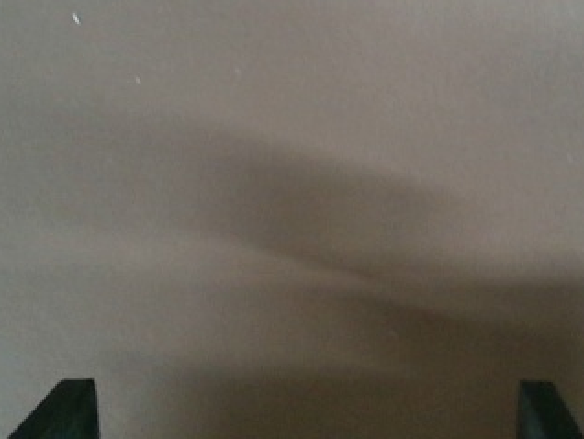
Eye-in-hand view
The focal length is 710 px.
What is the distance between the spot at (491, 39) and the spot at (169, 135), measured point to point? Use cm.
9.8 centimetres
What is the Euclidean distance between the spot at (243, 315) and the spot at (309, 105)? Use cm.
7.6 centimetres
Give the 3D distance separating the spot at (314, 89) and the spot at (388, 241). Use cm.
5.3 centimetres
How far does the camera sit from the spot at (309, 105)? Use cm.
20.4 centimetres
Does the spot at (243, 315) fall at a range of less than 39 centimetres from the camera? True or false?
true
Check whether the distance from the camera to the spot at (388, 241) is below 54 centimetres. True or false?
true
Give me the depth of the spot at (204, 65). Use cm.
20.3 centimetres
